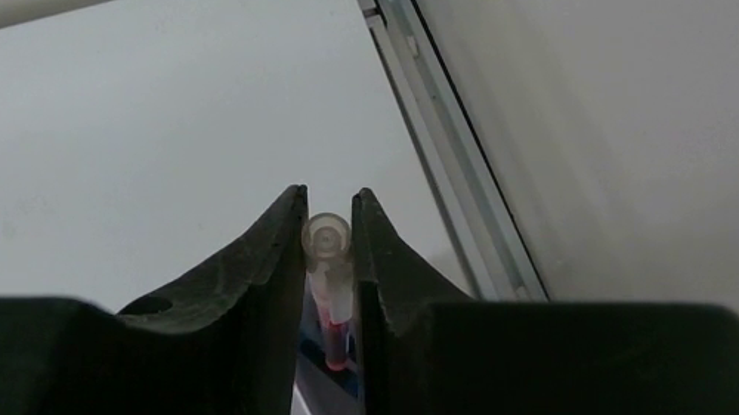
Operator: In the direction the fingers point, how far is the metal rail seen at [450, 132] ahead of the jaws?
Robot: 21.3 centimeters
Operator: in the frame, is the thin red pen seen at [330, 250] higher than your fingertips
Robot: no
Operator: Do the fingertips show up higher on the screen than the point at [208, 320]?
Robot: yes
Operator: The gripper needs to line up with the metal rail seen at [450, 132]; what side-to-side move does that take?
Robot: 8.2 centimeters to the right
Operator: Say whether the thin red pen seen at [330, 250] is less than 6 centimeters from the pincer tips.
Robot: yes
